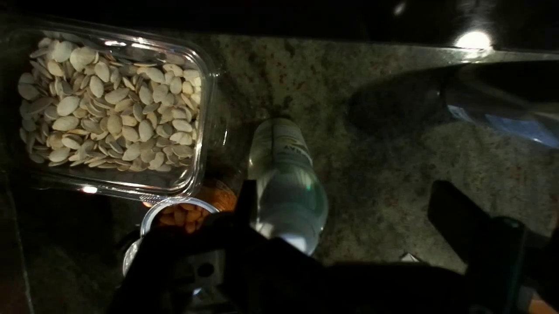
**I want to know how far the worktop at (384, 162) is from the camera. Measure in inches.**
13.8 in

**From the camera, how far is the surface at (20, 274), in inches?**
15.1 in

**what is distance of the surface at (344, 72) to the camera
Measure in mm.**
323 mm

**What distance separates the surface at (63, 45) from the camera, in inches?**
10.3 in

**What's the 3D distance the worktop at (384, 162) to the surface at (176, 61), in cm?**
23.4 cm

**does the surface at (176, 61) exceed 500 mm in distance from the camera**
no

